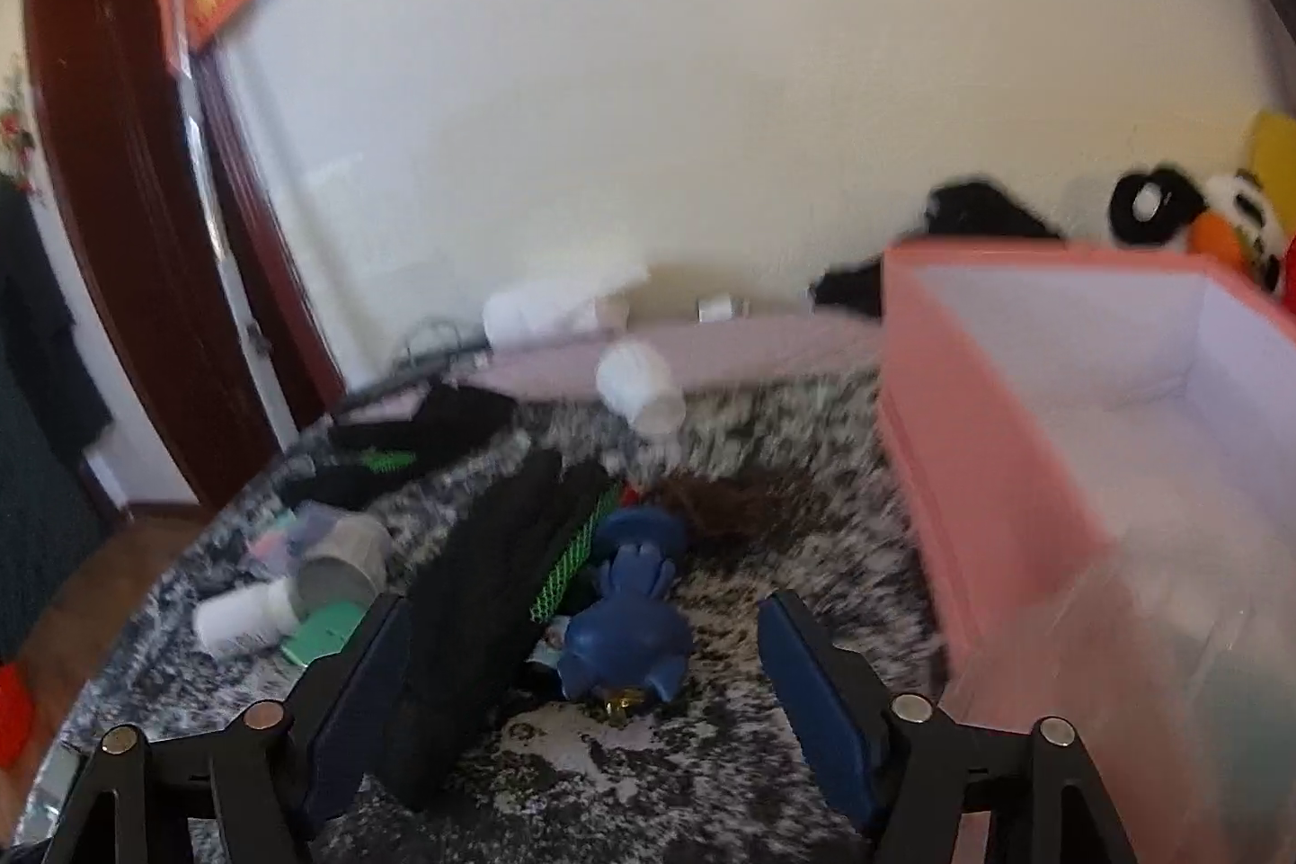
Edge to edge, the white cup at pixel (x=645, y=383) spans 5.3 centimeters.
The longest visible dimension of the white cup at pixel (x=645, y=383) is 8.2 centimeters.
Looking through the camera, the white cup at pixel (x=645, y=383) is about 39.4 centimeters away.
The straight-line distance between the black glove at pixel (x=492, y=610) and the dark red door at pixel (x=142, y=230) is 147.3 centimeters.
